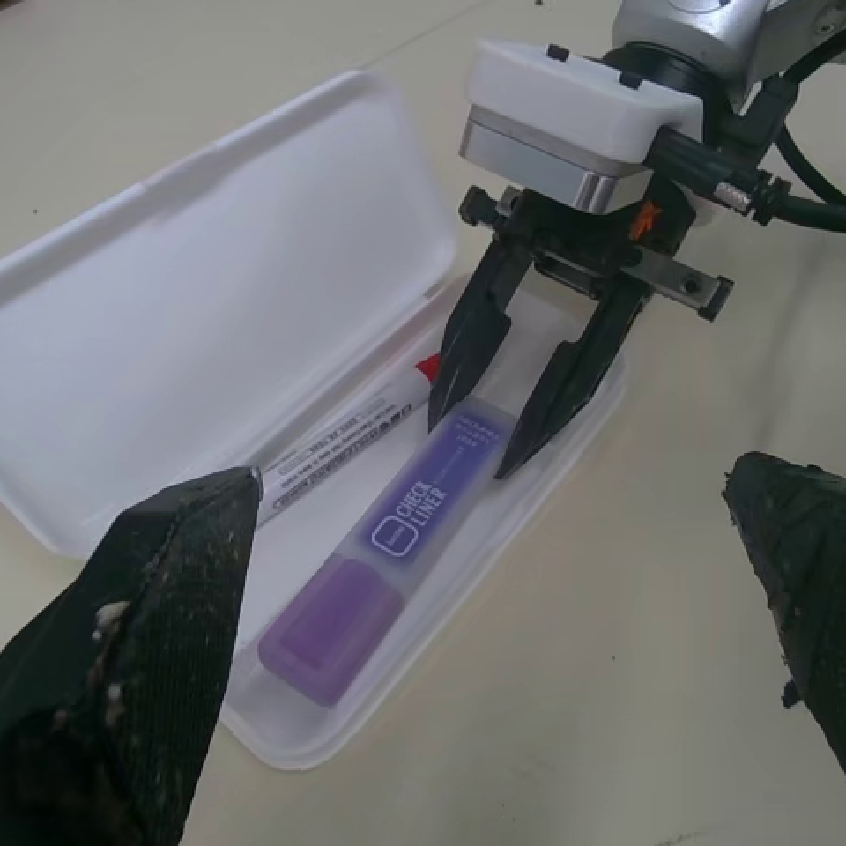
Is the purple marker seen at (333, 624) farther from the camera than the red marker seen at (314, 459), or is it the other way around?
red marker
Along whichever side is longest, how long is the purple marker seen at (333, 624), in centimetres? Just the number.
11.9
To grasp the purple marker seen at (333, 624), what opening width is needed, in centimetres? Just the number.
2.9
